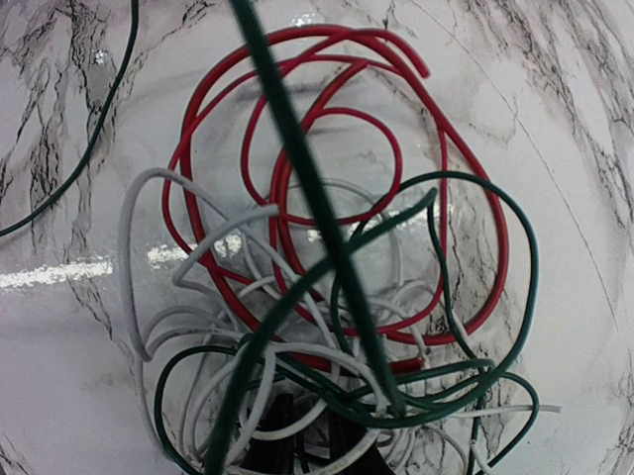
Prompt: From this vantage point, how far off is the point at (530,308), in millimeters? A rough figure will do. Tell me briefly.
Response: Somewhere near 107 mm.

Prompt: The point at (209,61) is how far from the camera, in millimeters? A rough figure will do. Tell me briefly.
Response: Estimated at 99 mm.

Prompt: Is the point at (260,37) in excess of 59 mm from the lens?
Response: Yes.

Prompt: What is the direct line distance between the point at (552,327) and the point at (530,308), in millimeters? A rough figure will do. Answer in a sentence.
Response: It's about 16 mm.

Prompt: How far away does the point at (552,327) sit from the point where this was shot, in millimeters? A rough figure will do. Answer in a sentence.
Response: It's 107 mm away.

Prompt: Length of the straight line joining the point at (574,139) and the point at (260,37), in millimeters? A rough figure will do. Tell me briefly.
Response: 133 mm

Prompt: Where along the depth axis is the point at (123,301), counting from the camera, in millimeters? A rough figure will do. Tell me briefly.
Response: About 94 mm.

